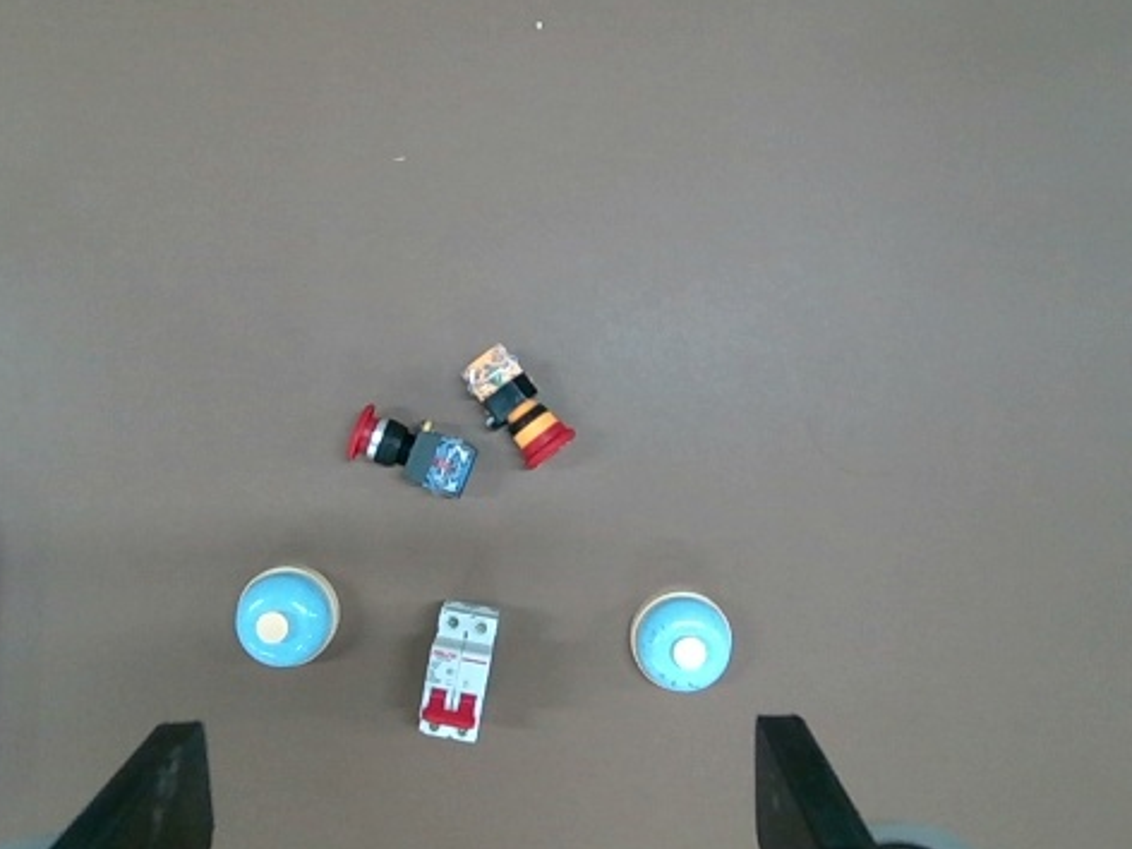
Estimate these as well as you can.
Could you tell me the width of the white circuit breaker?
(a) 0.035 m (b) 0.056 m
(a)

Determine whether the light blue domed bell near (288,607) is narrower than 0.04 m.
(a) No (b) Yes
(a)

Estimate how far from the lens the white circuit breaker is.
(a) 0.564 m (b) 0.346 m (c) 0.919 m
(a)

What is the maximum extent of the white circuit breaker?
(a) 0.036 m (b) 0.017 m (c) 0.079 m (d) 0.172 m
(c)

